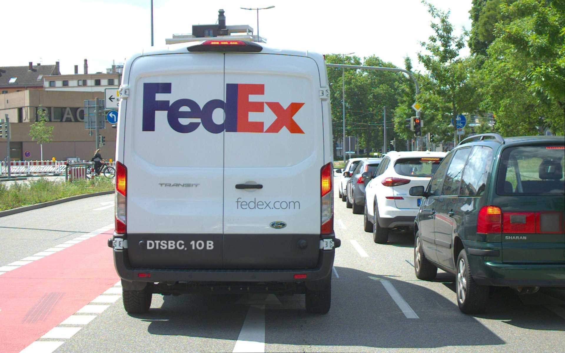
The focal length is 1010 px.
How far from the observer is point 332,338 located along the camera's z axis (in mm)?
8699

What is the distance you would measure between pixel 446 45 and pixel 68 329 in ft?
81.8

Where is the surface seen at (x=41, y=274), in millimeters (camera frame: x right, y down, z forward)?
(-3106, 1320, 13126)

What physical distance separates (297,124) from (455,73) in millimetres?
23254

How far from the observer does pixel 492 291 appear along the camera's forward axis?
9.53 meters

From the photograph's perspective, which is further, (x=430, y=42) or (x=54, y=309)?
(x=430, y=42)

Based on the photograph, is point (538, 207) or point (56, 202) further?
point (56, 202)

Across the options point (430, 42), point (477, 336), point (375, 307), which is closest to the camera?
point (477, 336)

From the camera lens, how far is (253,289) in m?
9.69

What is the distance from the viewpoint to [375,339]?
8576mm

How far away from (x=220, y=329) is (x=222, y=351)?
955 millimetres

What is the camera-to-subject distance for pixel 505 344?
27.6 ft

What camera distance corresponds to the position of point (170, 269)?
863 centimetres

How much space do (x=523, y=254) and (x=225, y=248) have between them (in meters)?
2.70

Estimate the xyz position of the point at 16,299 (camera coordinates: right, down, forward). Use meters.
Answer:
(-2.84, 1.35, 10.82)

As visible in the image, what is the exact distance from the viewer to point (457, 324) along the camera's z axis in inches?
367

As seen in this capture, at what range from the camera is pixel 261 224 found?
861cm

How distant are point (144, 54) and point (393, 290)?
15.1 ft

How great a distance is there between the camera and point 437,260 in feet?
39.3

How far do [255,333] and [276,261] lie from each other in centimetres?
74

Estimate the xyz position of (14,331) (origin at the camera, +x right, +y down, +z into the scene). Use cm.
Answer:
(-238, 140, 900)

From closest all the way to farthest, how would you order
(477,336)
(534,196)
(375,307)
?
(477,336)
(534,196)
(375,307)

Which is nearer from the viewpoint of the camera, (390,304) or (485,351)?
(485,351)
